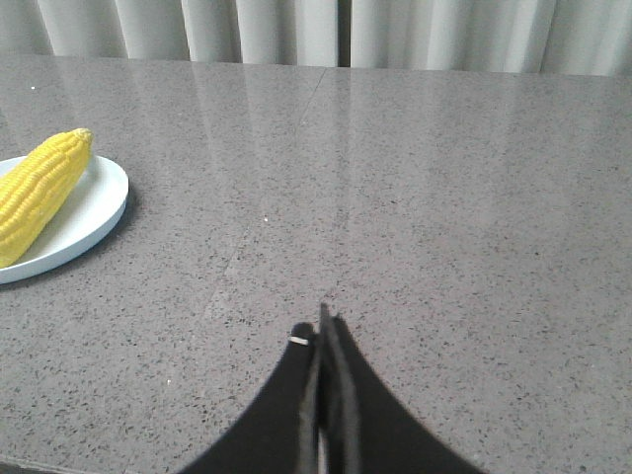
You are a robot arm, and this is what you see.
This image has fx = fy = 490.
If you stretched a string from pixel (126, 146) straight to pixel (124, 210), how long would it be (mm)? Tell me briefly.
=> 134 millimeters
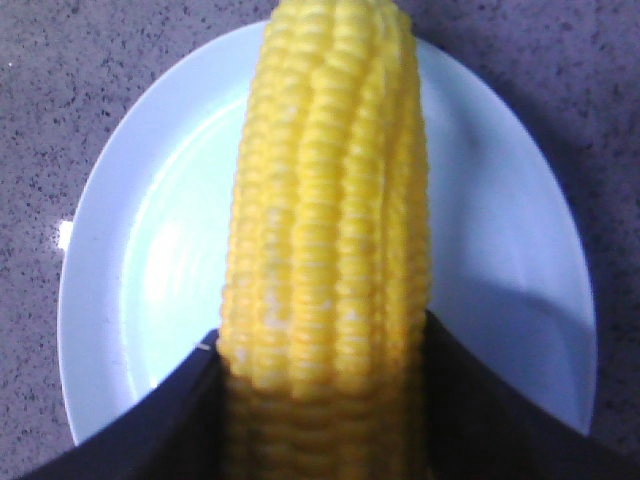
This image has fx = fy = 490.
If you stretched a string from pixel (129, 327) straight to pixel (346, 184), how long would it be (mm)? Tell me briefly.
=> 138 millimeters
